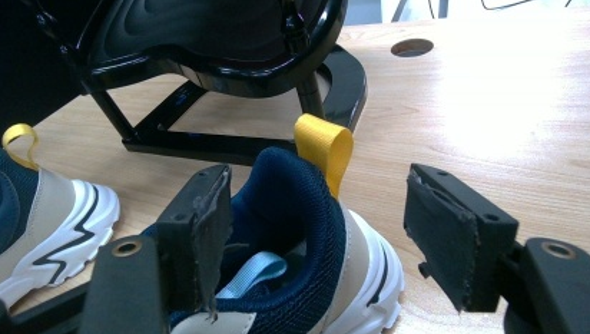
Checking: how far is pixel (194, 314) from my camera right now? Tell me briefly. The depth is 84 millimeters.
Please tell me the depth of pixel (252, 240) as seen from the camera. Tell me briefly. The depth is 165 millimeters.
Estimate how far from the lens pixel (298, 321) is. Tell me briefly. Maybe 115 millimeters.
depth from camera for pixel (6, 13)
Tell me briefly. Roughly 923 millimeters.
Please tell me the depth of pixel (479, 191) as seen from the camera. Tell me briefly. Depth: 218 millimeters.
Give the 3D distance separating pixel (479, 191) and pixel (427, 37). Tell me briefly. roughly 255 millimeters
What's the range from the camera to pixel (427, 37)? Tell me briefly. About 394 millimeters.
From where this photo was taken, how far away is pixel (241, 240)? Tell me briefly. About 162 millimeters.
